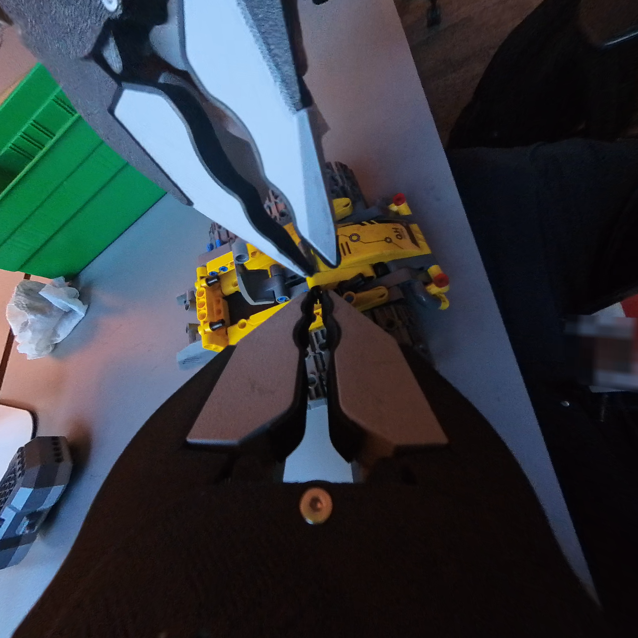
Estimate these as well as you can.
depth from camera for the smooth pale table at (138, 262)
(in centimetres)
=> 31.8
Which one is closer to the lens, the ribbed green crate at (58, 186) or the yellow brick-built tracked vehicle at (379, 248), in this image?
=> yellow brick-built tracked vehicle
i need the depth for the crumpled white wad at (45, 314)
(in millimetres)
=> 314
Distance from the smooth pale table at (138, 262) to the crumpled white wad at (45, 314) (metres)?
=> 0.124
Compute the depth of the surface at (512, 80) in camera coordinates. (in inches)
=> 21.4
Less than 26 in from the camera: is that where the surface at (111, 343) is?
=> Yes.
